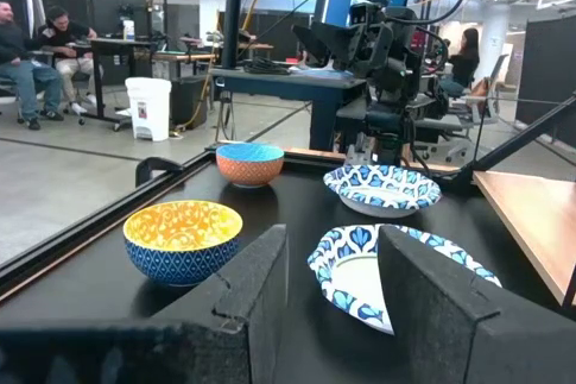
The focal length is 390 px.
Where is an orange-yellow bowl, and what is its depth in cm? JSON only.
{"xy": [183, 239], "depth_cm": 44.8}
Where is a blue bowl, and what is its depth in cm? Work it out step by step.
Location: (251, 163)
Edges: (217, 162), (282, 166)
Size in pixels = √((282 − 217)² + (166 − 162)²) = 65 px
Real size ≈ 10.9 cm
Distance = focal length × real size / size in pixels = 390 × 10.9 / 65 = 65.4 cm
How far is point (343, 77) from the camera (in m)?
1.177
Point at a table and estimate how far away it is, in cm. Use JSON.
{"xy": [58, 234], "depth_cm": 44.8}
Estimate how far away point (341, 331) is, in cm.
34.6
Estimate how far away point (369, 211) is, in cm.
56.9
